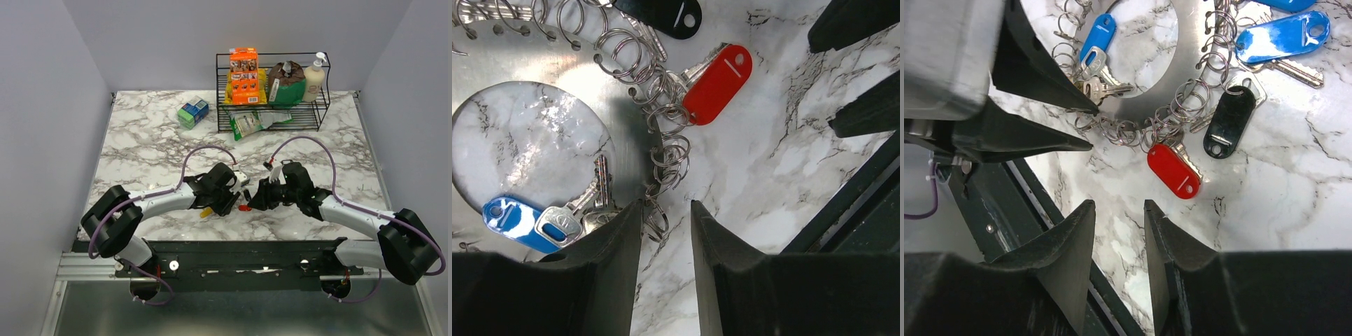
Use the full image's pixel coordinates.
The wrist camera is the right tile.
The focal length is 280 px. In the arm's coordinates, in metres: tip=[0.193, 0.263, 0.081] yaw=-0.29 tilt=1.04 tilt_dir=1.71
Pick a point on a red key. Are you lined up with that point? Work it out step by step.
Red key: at (1174, 171)
Spot straight below the gripper: (1175, 197)
Offset right in the picture ≈ 0.000 m
Offset up in the picture ≈ 0.020 m
Picture right, in the arm's axes = (cos(yaw), sin(yaw)) = (cos(-0.29), sin(-0.29)) = (0.958, -0.286)
Picture up, in the arm's axes = (-sin(yaw), cos(yaw)) = (0.286, 0.958)
Move = offset right × picture right + offset up × picture up = 0.000 × (0.958, -0.286) + 0.020 × (0.286, 0.958) = (0.006, 0.019) m
New position = tip + move = (0.193, 0.263) + (0.006, 0.019) = (0.199, 0.282) m
Length of the move = √(0.006² + 0.019²) = 0.01992 m
Lined up (within 0.02 m)? 0.01992 < 0.02, so yes
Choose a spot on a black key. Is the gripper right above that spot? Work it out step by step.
Black key: at (1229, 122)
Spot straight below the gripper: (1175, 197)
Offset right in the picture ≈ 0.041 m
Offset up in the picture ≈ 0.051 m
Picture right, in the arm's axes = (cos(yaw), sin(yaw)) = (cos(-0.29), sin(-0.29)) = (0.958, -0.286)
Picture up, in the arm's axes = (-sin(yaw), cos(yaw)) = (0.286, 0.958)
Move = offset right × picture right + offset up × picture up = 0.041 × (0.958, -0.286) + 0.051 × (0.286, 0.958) = (0.054, 0.037) m
New position = tip + move = (0.193, 0.263) + (0.054, 0.037) = (0.247, 0.300) m
Length of the move = √(0.054² + 0.037²) = 0.065 m
Lined up (within 0.02 m)? 0.065 ≥ 0.02, so no
